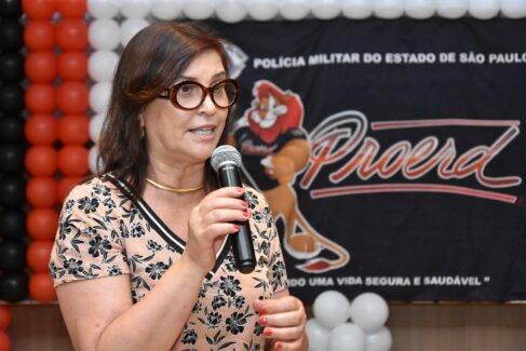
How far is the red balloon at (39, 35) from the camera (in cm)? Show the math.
Opposite edges: (23, 35), (55, 35)
Physical size ~ 13.0 cm
Apparent size = 55 - 23 = 32 px
Focal length ~ 1360 px
Distance = focal length * physical size / apparent size = 1360 * 13.0 / 32 = 552.5 cm
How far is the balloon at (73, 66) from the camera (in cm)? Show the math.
Opposite edges: (58, 66), (87, 66)
Physical size ~ 10.0 cm
Apparent size = 87 - 58 = 29 px
Distance = focal length * physical size / apparent size = 1360 * 10.0 / 29 = 469.0 cm
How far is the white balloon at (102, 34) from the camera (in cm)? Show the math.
Opposite edges: (88, 34), (120, 34)
Physical size ~ 13.2 cm
Apparent size = 120 - 88 = 32 px
Distance = focal length * physical size / apparent size = 1360 * 13.2 / 32 = 561.0 cm
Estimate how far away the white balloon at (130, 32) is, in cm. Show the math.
Opposite edges: (120, 43), (146, 20)
Physical size ~ 11.9 cm
Apparent size = sqrt((146 - 120)**2 + (43 - 20)**2) = 35 px
Distance = focal length * physical size / apparent size = 1360 * 11.9 / 35 = 462.4 cm
